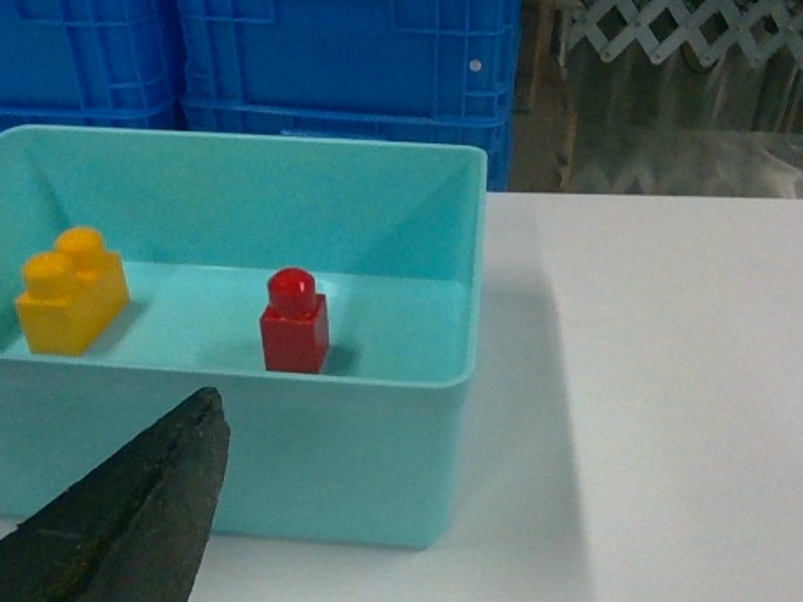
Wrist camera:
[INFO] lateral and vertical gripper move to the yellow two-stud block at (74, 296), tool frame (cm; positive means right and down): (-22.9, 14.7)
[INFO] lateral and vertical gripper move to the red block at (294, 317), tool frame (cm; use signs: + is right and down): (-10.0, 14.9)
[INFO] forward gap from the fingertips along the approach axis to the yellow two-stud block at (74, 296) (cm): 25.2
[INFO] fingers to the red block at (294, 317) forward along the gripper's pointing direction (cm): 23.6
